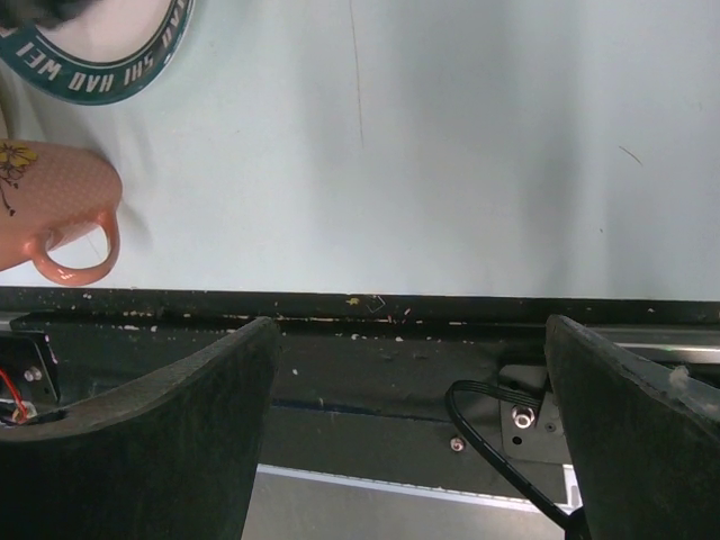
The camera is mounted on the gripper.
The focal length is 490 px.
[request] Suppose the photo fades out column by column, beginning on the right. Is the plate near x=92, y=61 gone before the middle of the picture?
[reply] No
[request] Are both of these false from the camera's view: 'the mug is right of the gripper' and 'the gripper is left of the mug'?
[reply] Yes
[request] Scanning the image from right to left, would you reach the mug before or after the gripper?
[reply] After
